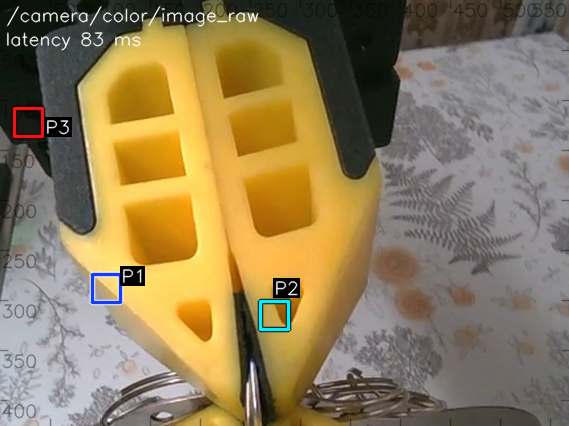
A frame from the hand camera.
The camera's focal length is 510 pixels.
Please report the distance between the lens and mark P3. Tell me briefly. Mark P3 sits about 0.119 metres away.
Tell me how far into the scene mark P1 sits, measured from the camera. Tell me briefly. Around 0.075 metres.
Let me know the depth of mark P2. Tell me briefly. 0.073 metres.
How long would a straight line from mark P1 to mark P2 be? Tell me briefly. About 0.026 metres, straight-line.
